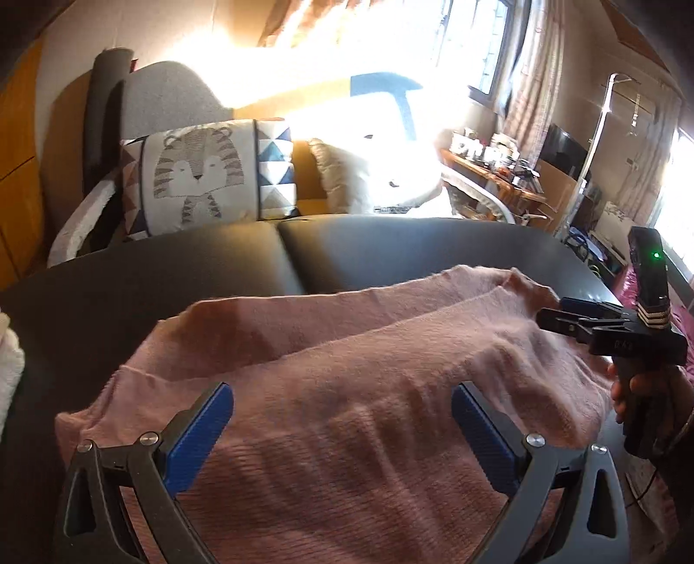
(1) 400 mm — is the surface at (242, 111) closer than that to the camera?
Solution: No
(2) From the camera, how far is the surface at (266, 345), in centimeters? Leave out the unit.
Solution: 18.2
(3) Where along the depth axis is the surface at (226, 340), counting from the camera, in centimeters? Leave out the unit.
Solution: 17.9
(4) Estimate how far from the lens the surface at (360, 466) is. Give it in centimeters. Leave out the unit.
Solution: 12.5
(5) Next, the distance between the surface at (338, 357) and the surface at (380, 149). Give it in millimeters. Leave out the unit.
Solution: 856
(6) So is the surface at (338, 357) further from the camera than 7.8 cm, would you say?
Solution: Yes
